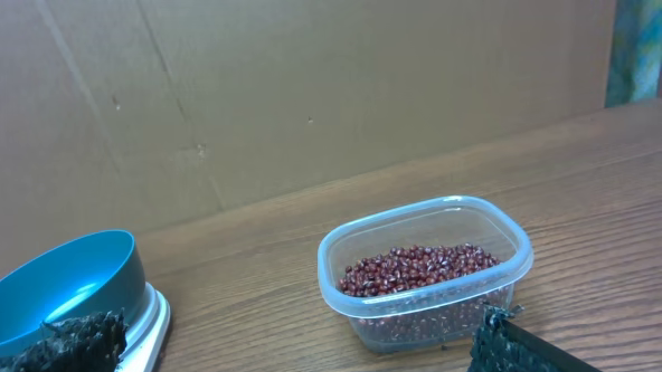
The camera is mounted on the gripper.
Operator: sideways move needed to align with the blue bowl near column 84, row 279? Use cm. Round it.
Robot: 26 centimeters to the left
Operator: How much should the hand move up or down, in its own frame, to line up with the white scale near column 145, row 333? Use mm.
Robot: 199 millimeters down
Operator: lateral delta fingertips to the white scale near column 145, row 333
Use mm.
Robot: 156 millimeters to the left
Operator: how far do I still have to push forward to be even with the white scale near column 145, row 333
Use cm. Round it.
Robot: 20 centimeters
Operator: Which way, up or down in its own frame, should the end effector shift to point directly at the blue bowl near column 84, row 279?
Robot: down
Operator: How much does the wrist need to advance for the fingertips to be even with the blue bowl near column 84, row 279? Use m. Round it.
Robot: 0.28 meters
